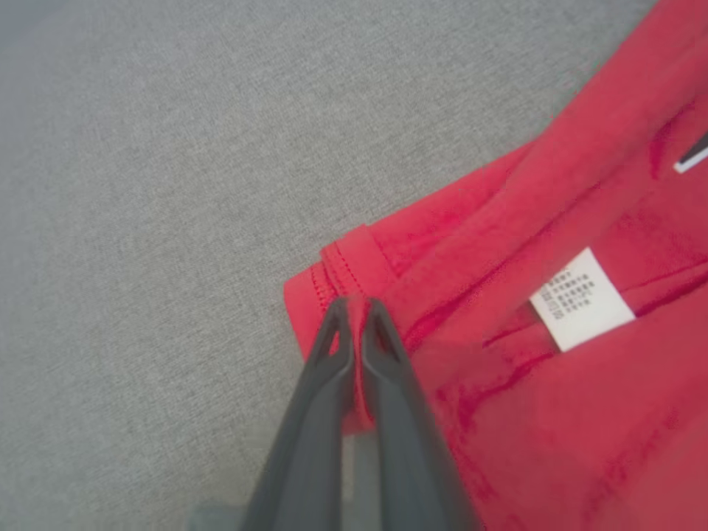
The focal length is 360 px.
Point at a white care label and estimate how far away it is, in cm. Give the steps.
Location: (582, 299)
Endpoints: (546, 326), (611, 282)
Span in the image = sqrt((611 - 546)^2 + (326 - 282)^2) = 78 px
True span: about 2.7 cm
Depth = focal length * true span / span in the image = 360 * 2.7 / 78 = 12.5 cm
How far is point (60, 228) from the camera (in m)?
0.17
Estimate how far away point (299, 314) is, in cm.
13.0
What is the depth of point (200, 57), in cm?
17.9
